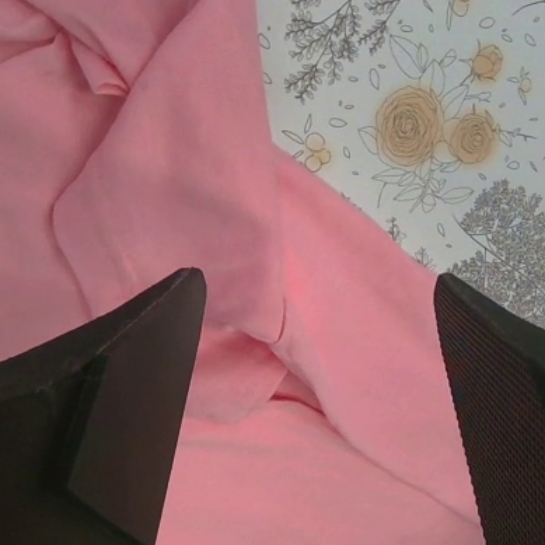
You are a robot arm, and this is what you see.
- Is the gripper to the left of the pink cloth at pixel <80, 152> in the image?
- no
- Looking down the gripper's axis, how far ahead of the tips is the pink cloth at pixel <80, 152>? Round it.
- 7 cm
